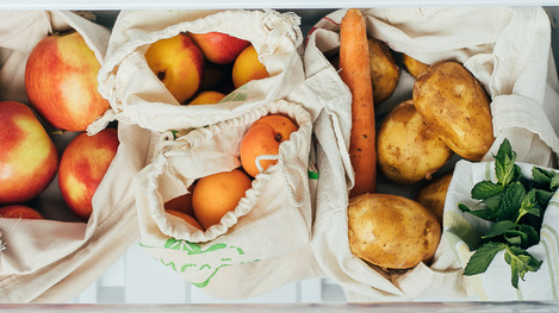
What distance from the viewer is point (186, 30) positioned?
71 centimetres

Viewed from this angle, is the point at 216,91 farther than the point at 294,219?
Yes

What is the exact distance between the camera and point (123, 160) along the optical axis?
724 millimetres

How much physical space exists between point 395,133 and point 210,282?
28 cm

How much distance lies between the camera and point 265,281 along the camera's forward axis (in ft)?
2.40

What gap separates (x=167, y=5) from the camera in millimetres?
552

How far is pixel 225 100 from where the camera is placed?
0.73 meters

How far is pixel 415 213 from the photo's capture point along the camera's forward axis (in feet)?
2.27

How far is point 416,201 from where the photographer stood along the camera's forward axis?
758 millimetres

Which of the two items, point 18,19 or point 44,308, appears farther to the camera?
point 18,19

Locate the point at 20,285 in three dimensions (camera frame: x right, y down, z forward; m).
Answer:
(-0.30, 0.15, 0.70)

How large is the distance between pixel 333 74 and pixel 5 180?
1.34 feet

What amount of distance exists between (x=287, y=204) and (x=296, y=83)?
145 millimetres

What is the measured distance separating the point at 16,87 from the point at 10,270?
0.85ft

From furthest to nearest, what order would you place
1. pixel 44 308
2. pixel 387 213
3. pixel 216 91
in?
pixel 216 91
pixel 387 213
pixel 44 308

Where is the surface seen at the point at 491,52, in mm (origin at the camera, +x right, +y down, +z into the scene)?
(250, -122, 758)

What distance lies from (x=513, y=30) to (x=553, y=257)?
0.84ft

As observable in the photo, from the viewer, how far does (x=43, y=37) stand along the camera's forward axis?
30.6 inches

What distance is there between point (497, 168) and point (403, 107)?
0.15 m

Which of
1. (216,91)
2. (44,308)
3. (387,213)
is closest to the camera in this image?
(44,308)

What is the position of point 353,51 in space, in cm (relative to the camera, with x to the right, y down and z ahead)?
(9, -12, 74)

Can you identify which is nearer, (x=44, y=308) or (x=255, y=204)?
(x=44, y=308)

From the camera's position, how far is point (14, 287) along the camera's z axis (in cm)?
69
